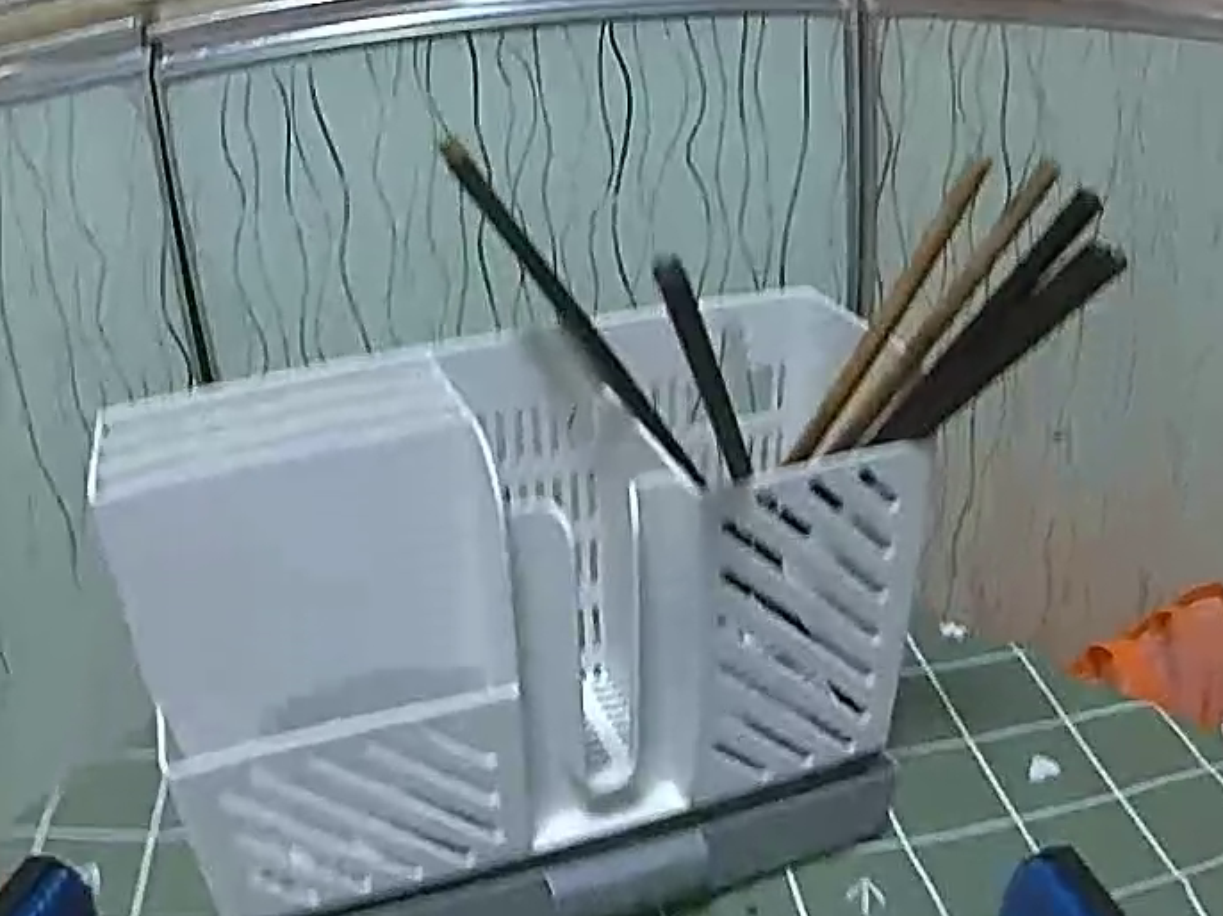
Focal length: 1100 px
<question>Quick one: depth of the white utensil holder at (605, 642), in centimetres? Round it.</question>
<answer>Around 32 cm.</answer>
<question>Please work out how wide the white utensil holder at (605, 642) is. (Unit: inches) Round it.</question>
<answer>7 in</answer>
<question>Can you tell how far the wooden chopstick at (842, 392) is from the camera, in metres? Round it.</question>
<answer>Approximately 0.31 m.</answer>
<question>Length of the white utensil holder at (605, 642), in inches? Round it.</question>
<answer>It's about 9 in long.</answer>
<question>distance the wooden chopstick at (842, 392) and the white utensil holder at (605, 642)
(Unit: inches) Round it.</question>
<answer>About 4 in apart.</answer>
